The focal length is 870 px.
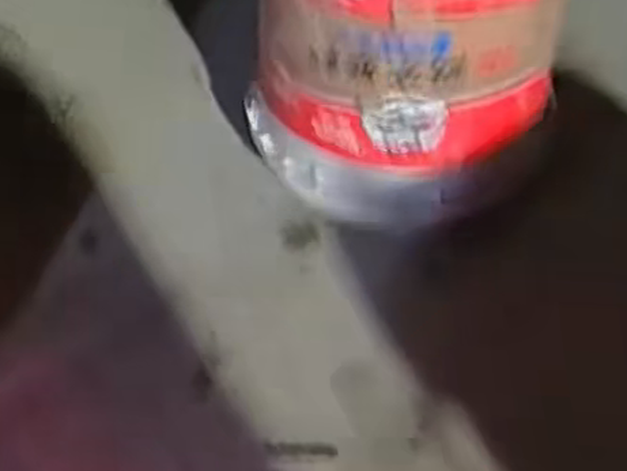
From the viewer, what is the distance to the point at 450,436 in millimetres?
783

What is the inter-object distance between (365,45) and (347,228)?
0.22 metres

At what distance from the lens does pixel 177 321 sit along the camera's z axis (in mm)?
828

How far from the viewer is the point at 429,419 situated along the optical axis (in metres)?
0.79

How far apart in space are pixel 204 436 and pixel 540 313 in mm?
299

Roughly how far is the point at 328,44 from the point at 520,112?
204 millimetres

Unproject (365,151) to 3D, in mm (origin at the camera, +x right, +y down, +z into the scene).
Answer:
(47, -80, 829)

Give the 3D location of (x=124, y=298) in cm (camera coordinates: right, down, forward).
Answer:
(-18.4, 6.1, 84.5)

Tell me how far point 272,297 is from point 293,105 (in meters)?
0.18

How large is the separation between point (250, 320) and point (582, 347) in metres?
0.28

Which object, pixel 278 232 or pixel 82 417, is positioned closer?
pixel 82 417

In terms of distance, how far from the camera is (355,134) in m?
0.82

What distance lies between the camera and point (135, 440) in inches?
29.67

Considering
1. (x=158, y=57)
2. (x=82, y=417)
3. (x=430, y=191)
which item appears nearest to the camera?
(x=82, y=417)

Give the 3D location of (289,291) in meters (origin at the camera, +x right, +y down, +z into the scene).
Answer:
(-0.025, 0.052, 0.841)

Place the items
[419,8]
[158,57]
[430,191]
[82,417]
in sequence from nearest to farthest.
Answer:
[419,8] → [82,417] → [430,191] → [158,57]

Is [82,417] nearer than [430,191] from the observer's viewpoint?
Yes

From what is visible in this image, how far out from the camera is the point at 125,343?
0.81 meters

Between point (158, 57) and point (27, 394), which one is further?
point (158, 57)

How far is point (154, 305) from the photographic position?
32.92 inches

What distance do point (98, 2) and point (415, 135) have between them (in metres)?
0.54

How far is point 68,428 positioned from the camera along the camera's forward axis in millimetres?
765

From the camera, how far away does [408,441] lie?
781 millimetres
